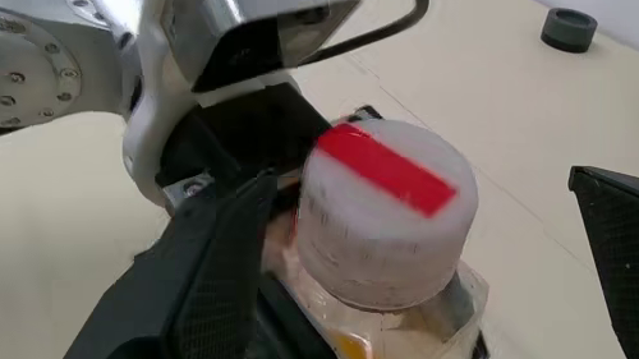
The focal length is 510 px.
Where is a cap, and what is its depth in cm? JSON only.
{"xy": [389, 197], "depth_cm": 9.9}
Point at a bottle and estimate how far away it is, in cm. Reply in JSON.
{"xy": [375, 270], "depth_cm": 9.9}
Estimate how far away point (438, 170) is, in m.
0.104
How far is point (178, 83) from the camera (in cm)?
13.8
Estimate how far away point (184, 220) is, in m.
0.075
